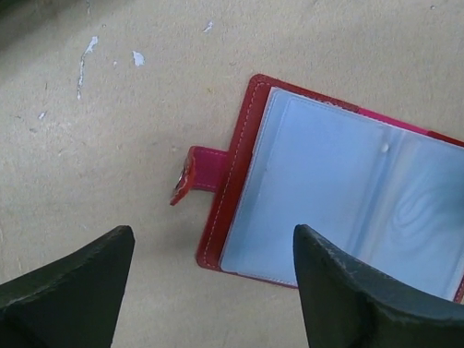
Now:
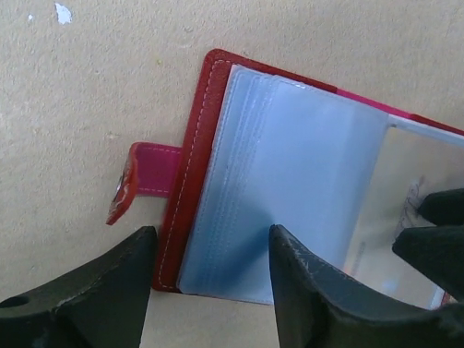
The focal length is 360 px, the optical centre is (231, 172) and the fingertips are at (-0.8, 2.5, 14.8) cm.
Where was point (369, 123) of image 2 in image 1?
[386, 135]
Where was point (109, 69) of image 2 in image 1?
[171, 98]
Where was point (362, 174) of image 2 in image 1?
[380, 181]
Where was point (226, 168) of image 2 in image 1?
[264, 170]
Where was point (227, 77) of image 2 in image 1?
[267, 96]
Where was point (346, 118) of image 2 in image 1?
[365, 133]
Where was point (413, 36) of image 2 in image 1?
[426, 54]
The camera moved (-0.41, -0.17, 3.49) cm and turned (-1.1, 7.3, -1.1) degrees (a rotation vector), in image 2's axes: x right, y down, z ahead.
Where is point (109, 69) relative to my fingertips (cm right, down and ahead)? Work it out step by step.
Match in image 1: (171, 98)
Lens distortion: small
With the camera's turn undone = (171, 98) rotated by (1.1, -7.3, 1.1) degrees = (124, 87)
Shift in y = 87 - 69 = 18 px
Pixels from centre = 87 - 172 = -85 px
Depth = (focal length × move down - pixels from centre × move ahead) / shift = (360 × (-0.17) - (-85) × 3.49) / 18 = (-61.2 - (-296.65)) / 18 = 235.45 / 18 = 13.1 cm
Right of the camera = (x - centre x) × depth / focal length = (109 - 231) × 13.1 / 360 = -4.4 cm
Down from the camera = (y - centre y) × depth / focal length = (69 - 172) × 13.1 / 360 = -3.7 cm
Offset = (right, down, depth) - fingertips = (-4.4, -3.7, 13.1) - (-0.8, 2.5, 14.8) = (-3.6, -6.2, -1.7) cm
Would closing now pinch that exact spot? no
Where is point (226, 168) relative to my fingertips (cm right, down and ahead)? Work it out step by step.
Match in image 1: (264, 170)
Lens distortion: small
With the camera's turn undone = (264, 170) rotated by (1.1, -7.3, 1.1) degrees = (218, 163)
Shift in x = 218 - 226 = -8 px, too small to triangulate
Depth by eye ≈ 14.6 cm
Right of the camera = (x - centre x) × depth / focal length = (226 - 231) × 14.6 / 360 = -0.2 cm
Down from the camera = (y - centre y) × depth / focal length = (168 - 172) × 14.6 / 360 = -0.2 cm
Offset = (right, down, depth) - fingertips = (-0.2, -0.2, 14.6) - (-0.8, 2.5, 14.8) = (0.6, -2.7, -0.2) cm
Would closing now pinch that exact spot? no
